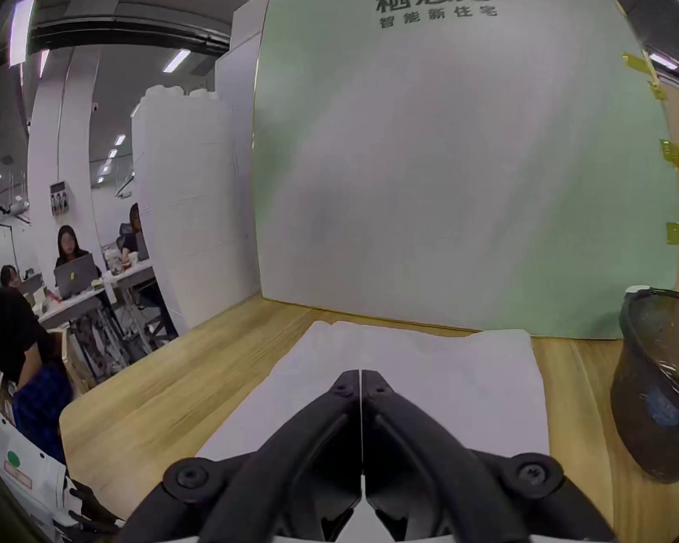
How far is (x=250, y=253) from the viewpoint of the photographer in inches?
31.05

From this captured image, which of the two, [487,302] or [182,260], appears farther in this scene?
[182,260]

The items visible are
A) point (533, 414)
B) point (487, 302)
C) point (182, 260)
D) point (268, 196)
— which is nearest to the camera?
point (533, 414)

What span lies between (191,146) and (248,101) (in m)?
0.239

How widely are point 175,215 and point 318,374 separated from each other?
0.530 metres

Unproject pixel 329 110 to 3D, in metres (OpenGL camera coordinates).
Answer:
(-0.031, 0.395, -0.523)

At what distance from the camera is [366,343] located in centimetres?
49.2

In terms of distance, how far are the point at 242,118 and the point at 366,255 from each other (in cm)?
59.1

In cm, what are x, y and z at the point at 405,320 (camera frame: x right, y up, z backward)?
(15.2, -11.5, -54.8)

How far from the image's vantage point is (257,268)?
2.652 ft

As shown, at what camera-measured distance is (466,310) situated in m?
0.472

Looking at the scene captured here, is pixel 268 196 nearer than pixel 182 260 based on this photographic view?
No

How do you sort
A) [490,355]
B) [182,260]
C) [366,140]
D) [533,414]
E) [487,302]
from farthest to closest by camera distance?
[182,260]
[366,140]
[487,302]
[490,355]
[533,414]

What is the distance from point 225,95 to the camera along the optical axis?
0.596m

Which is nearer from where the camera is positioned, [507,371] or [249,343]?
[507,371]

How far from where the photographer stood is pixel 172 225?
54.6 centimetres

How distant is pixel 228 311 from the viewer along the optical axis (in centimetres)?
70.6

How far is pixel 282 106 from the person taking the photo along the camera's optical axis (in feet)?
1.911

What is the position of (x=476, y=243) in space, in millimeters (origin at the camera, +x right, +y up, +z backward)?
(270, 56, -435)

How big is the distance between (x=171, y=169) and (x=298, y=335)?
538 millimetres

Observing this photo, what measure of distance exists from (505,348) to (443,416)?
0.656ft

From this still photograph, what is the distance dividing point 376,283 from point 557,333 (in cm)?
43.3

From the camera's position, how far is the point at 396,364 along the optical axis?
16.58 inches
